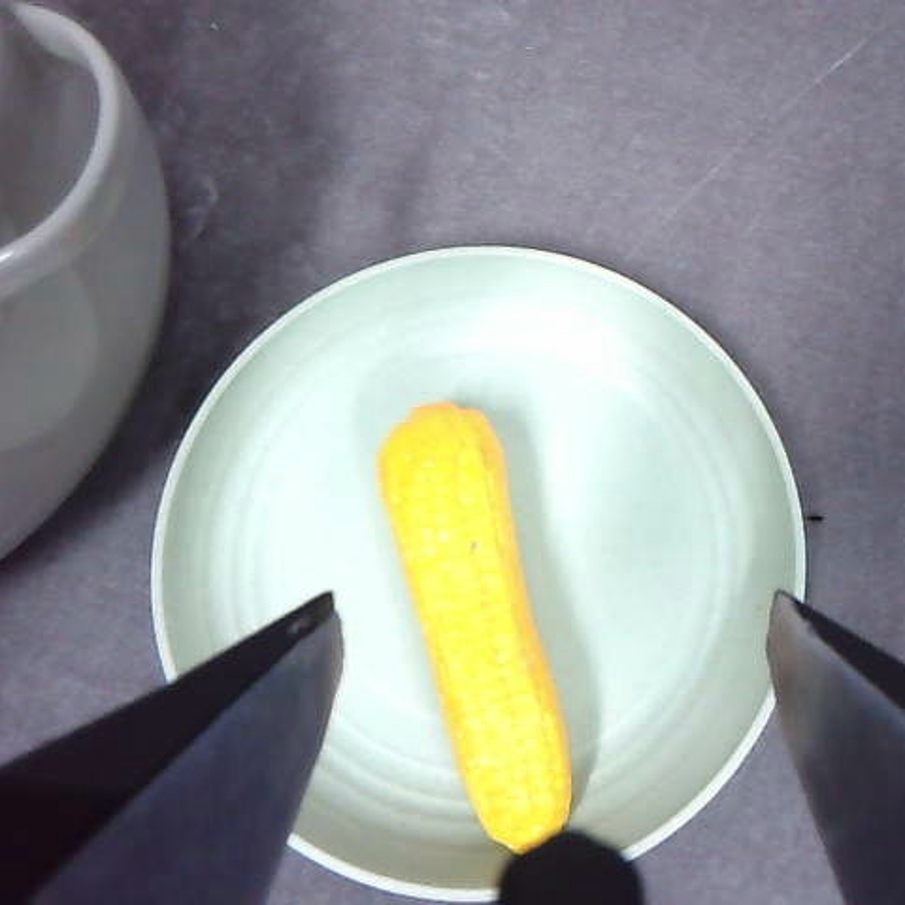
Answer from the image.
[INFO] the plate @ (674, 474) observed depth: 11.4 inches
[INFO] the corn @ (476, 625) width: 1.3 inches
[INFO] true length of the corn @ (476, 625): 5.2 inches
